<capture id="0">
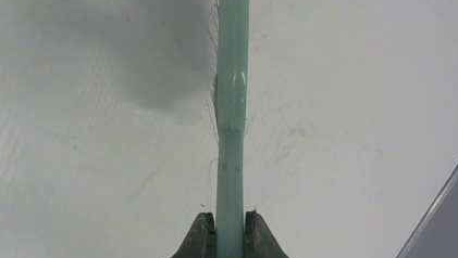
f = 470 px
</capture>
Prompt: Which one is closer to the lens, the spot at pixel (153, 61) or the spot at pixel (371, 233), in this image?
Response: The spot at pixel (153, 61)

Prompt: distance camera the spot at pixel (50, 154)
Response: 28.6cm

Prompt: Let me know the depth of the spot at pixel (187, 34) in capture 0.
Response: 29.2cm

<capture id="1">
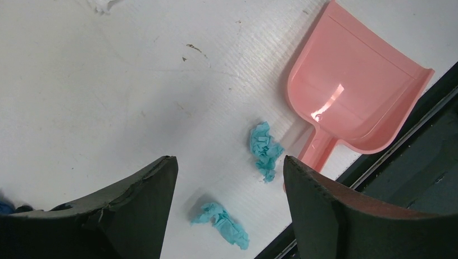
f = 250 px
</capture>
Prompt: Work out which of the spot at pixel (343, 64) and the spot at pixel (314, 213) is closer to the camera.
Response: The spot at pixel (314, 213)

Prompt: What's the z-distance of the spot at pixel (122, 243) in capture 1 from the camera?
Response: 7.9cm

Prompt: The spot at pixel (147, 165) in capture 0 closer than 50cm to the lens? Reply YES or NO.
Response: YES

